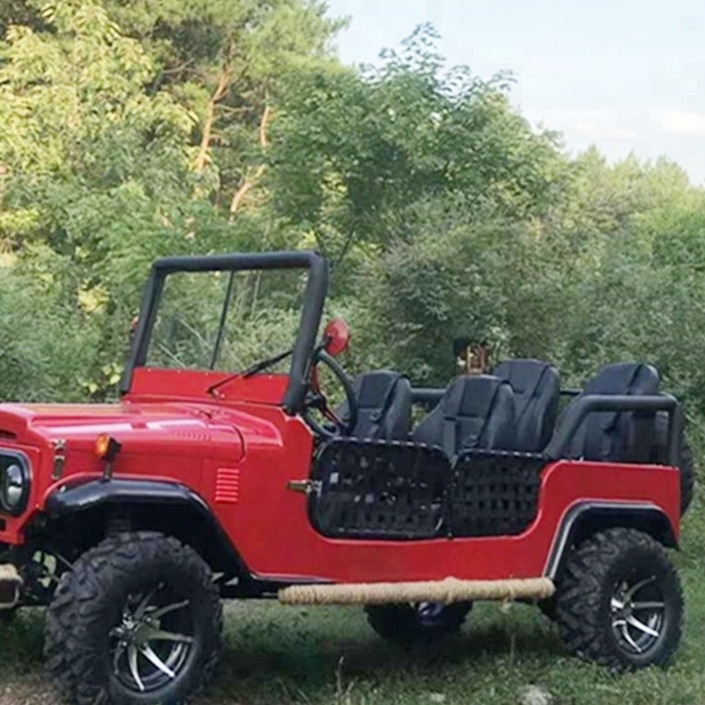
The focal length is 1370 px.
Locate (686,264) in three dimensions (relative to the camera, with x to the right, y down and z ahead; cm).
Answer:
(386, -101, 1602)

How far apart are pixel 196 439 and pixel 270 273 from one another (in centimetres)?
104

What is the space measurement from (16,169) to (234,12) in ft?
26.7

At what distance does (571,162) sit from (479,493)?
25558 millimetres

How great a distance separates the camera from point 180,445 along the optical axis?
17.8 feet

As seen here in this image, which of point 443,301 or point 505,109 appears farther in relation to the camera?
point 505,109

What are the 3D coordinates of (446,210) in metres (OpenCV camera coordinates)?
(0.92, -1.39, 13.61)

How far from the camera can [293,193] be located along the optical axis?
16786mm

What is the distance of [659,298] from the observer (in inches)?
462

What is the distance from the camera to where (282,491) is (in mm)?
5618

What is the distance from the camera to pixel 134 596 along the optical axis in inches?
201

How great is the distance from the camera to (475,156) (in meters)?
16.1

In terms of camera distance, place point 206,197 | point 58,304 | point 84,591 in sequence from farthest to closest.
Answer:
point 206,197, point 58,304, point 84,591

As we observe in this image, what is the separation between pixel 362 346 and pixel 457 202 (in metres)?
2.32

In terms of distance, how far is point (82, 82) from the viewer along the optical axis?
818 inches

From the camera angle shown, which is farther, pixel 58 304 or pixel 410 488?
pixel 58 304

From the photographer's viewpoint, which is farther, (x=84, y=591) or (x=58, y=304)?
(x=58, y=304)

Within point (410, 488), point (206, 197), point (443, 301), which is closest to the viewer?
point (410, 488)

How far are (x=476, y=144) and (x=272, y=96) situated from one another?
11.0m

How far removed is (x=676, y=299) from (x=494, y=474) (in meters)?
5.78

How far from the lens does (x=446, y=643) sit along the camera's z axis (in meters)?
7.19

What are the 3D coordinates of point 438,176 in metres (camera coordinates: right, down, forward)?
(0.99, -2.02, 15.94)

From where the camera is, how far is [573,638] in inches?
255
